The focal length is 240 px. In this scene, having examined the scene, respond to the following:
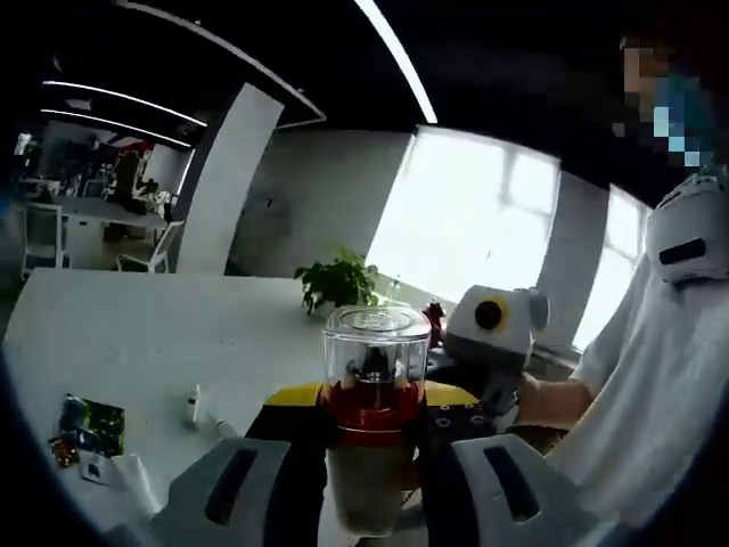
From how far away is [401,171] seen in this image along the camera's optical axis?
8.464 feet

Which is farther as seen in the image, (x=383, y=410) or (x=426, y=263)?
(x=426, y=263)

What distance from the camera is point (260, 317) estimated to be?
87.5 cm

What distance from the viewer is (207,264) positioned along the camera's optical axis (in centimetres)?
251.8

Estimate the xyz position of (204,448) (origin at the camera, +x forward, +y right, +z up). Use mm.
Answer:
(257, -284, -302)

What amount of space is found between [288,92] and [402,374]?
3424 millimetres

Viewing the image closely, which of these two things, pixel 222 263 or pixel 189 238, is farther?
pixel 222 263

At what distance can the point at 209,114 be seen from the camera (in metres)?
3.17

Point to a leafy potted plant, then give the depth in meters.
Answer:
[335, 283], 1.017 meters

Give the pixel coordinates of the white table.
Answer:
(125,332)

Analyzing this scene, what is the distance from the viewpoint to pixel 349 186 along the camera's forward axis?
2823 mm

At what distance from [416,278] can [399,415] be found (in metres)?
2.51

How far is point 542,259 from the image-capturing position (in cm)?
191.5

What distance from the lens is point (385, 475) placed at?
0.08 m

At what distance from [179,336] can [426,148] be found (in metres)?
2.87

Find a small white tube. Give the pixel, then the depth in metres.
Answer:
(193, 406), 0.310 metres

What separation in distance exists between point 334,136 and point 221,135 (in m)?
1.56

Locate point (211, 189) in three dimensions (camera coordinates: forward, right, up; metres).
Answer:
(2.211, -1.809, 0.957)

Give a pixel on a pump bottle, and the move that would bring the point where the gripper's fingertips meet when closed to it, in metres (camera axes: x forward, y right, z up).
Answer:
[370,439], offset (-0.046, 0.003, -0.014)

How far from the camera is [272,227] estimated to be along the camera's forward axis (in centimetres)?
325.9

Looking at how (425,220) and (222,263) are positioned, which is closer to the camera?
(425,220)
